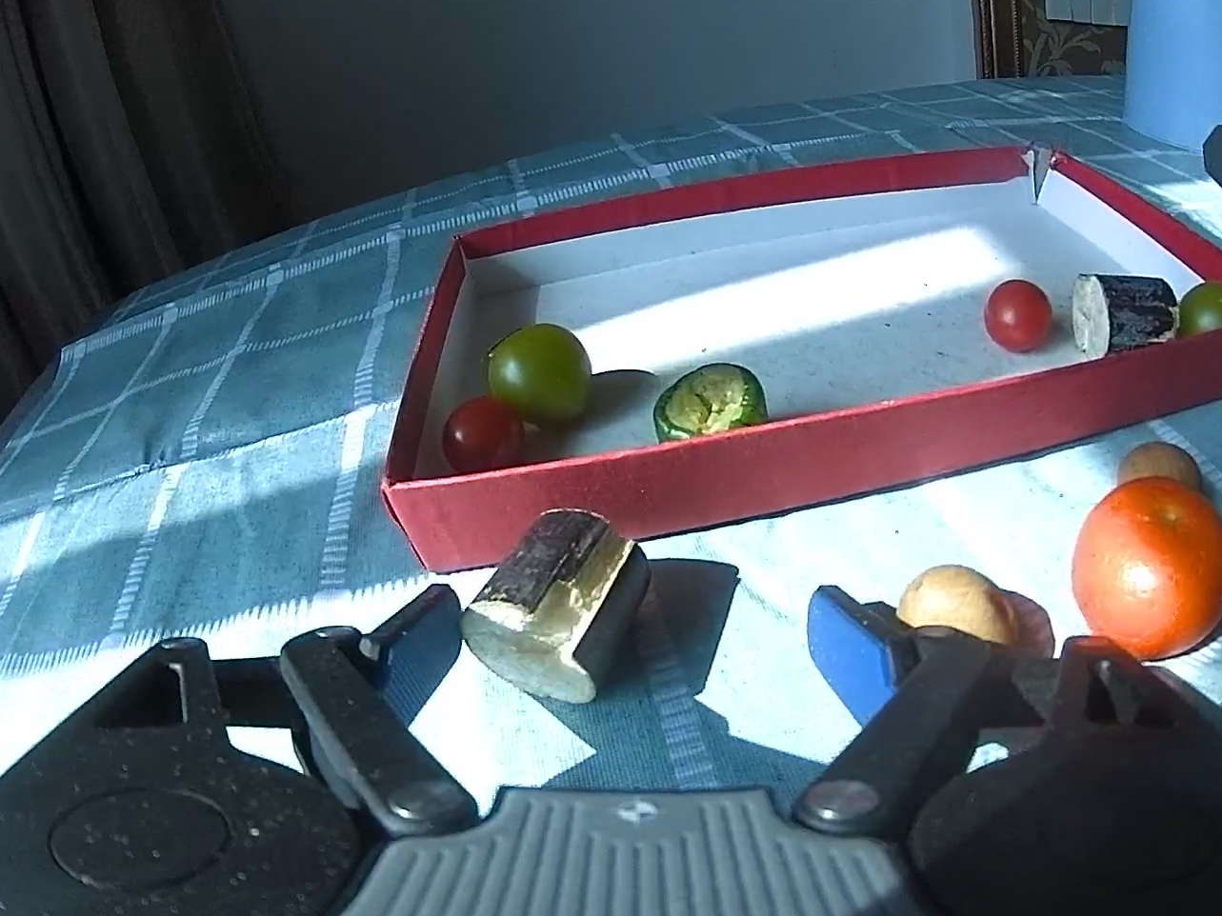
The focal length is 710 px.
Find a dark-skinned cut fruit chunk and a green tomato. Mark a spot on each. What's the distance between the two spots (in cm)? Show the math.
Dark-skinned cut fruit chunk: at (561, 602), depth ≈ 14.4 cm
Green tomato: at (1213, 308), depth ≈ 19.2 cm
Gap in the image plane ≈ 23.9 cm
Depth gap = 19.2 - 14.4 = 4.8 cm
Straight-line distance = sqrt(gap in the image plane^2 + depth gap^2) = sqrt(23.9^2 + 4.8^2) = 24.4 cm
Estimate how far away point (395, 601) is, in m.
0.192
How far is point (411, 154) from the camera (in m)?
1.123
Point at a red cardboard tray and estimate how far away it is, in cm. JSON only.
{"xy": [837, 449], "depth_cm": 18.0}
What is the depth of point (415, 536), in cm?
18.6
